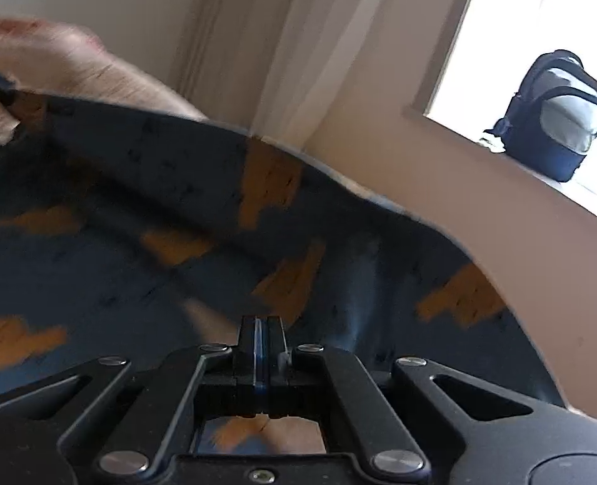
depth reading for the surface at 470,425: 0.07 meters.
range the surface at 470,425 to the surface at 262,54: 2.20 meters.
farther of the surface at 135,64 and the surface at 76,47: The surface at 135,64.
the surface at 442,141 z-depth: 1.64 meters.
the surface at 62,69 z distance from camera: 0.61 meters.
